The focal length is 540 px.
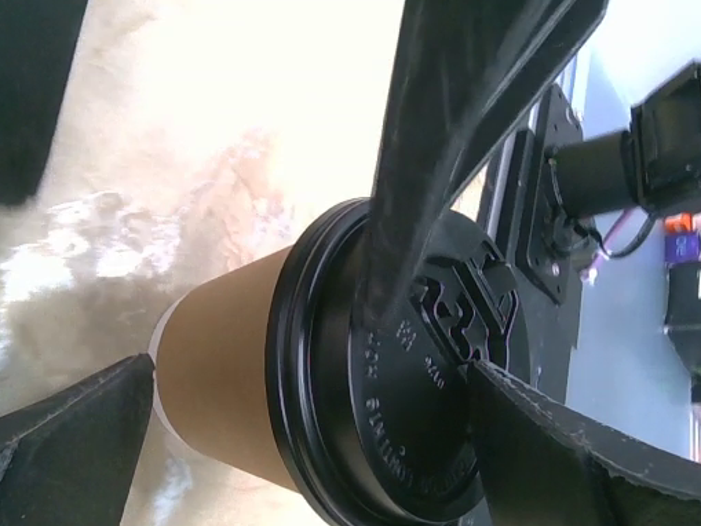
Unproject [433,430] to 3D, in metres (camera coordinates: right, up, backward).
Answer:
(0.019, -0.039, -0.124)

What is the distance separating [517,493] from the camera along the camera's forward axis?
0.110 metres

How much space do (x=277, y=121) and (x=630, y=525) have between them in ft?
0.702

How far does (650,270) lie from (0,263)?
697 mm

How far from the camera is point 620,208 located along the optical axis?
1.367ft

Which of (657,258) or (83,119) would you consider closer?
(83,119)

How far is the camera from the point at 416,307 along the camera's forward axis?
0.420 feet

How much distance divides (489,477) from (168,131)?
162mm

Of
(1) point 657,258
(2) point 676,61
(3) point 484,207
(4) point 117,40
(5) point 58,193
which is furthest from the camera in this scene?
(1) point 657,258

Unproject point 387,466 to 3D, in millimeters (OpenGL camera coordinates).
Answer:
(8, -42, -111)

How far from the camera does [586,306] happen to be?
19.03 inches

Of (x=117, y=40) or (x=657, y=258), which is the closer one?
(x=117, y=40)

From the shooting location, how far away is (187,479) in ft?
0.610

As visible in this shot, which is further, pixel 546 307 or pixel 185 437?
pixel 546 307

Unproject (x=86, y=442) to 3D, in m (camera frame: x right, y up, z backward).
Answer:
(-0.053, -0.036, -0.105)

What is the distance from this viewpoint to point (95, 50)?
186 millimetres

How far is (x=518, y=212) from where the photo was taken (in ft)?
1.334

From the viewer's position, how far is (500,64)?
0.067 m

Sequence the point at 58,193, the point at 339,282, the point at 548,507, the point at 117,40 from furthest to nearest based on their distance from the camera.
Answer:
the point at 117,40, the point at 58,193, the point at 339,282, the point at 548,507

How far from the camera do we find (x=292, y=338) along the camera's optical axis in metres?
0.111

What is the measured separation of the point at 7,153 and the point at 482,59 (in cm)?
10.6

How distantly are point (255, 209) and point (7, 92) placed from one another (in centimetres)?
12.0

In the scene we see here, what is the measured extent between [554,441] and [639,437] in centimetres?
53.8
